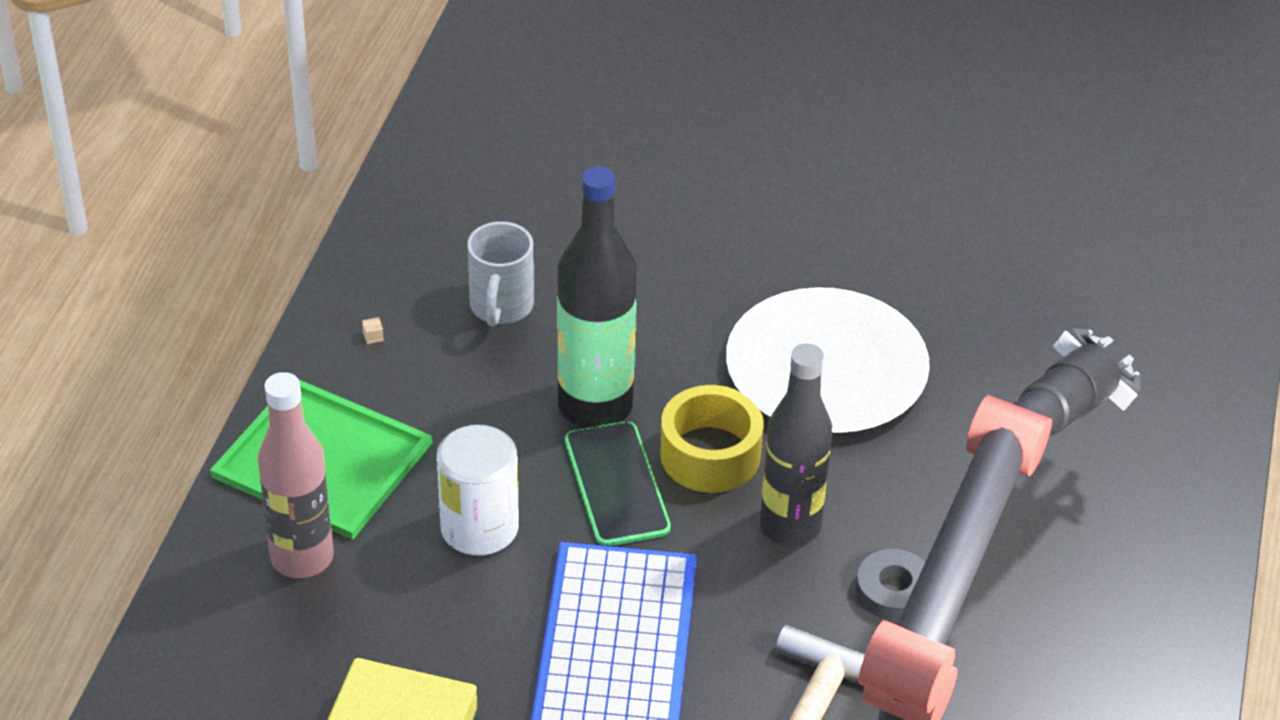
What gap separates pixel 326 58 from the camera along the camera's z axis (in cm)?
419.6

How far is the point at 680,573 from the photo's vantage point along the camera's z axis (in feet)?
7.642

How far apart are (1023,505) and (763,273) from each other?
1.329 feet

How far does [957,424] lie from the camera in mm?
2496

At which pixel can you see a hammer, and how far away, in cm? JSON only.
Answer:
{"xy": [827, 670], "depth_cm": 224.2}

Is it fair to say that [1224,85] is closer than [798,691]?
No

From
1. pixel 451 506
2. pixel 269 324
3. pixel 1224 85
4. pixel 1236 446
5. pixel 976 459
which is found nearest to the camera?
pixel 976 459

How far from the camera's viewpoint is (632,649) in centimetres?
226.5

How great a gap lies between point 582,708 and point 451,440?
0.285 meters

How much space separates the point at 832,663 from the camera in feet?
7.375

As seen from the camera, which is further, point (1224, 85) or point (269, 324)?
point (269, 324)

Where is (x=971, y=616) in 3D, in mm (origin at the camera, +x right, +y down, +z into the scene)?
(311, 240, 2322)

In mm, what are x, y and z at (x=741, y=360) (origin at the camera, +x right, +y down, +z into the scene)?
(104, 1, 2533)

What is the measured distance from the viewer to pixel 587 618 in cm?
228.9

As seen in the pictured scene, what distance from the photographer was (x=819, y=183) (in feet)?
9.022

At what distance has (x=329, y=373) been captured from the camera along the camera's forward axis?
8.291ft

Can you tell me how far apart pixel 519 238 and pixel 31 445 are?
1.262m

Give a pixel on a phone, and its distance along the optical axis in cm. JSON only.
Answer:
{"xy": [617, 484], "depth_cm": 241.8}

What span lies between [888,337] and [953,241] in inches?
7.11
